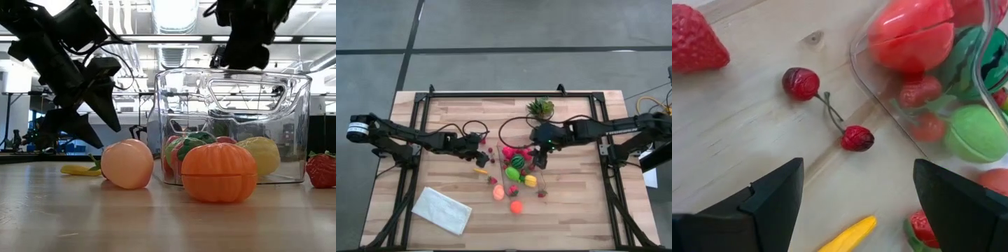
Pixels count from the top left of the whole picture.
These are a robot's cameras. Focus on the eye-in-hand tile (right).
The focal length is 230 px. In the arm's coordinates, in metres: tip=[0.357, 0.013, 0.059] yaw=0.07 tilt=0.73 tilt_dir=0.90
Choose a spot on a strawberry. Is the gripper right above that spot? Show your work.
Strawberry: at (683, 38)
Spot straight below the gripper: (814, 167)
Offset right in the image ≈ -0.079 m
Offset up in the image ≈ 0.058 m
Image right, in the arm's axes = (cos(yaw), sin(yaw)) = (cos(0.07), sin(0.07)) = (0.998, 0.070)
Image up, in the arm's axes = (-sin(yaw), cos(yaw)) = (-0.070, 0.998)
Move = offset right × image right + offset up × image up = -0.079 × (0.998, 0.070) + 0.058 × (-0.070, 0.998) = (-0.083, 0.052) m
Target = tip + move = (0.357, 0.013) + (-0.083, 0.052) = (0.274, 0.065) m
Distance to move = √((-0.083)² + 0.052²) = 0.098 m
Lined up (within 0.02 m)? 0.098 ≥ 0.02, so no
